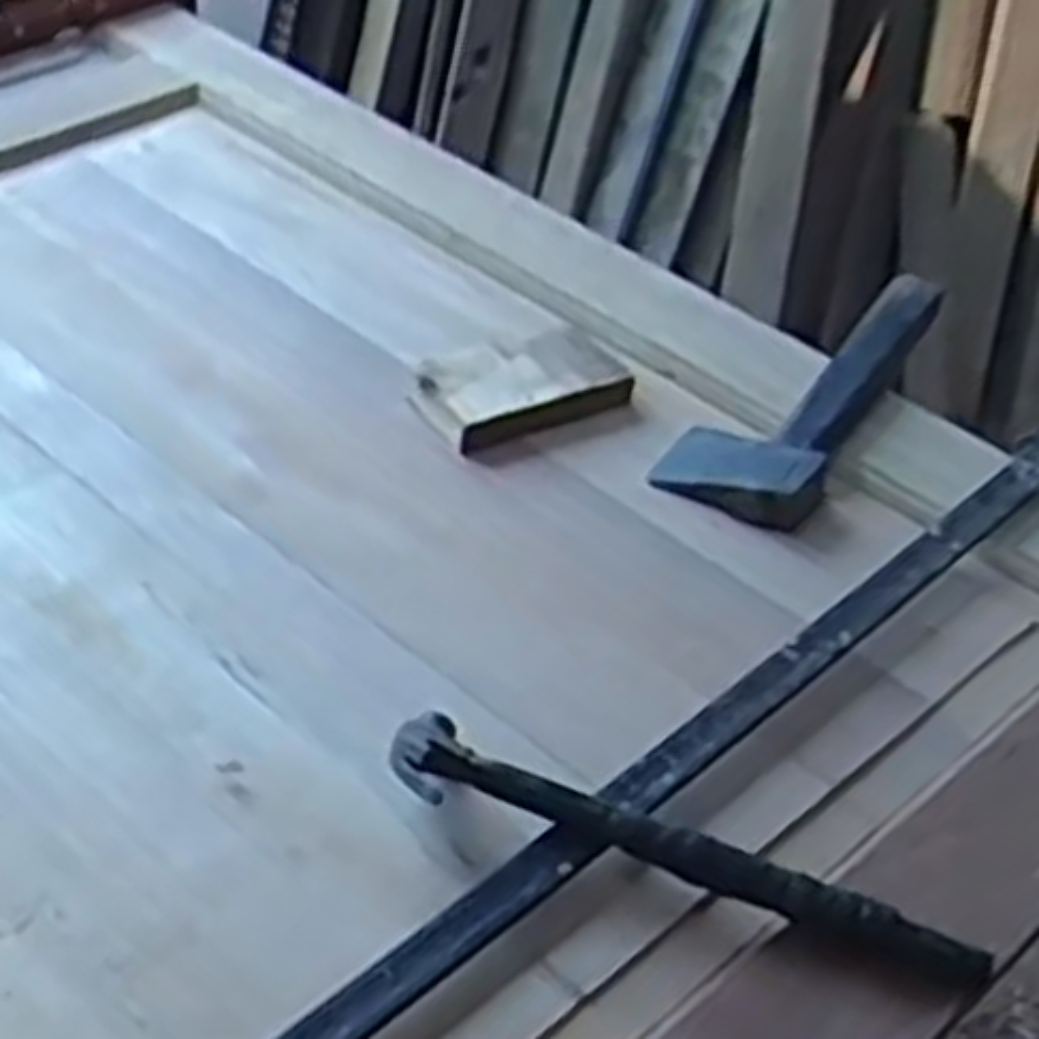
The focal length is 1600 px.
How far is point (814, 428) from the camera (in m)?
1.158
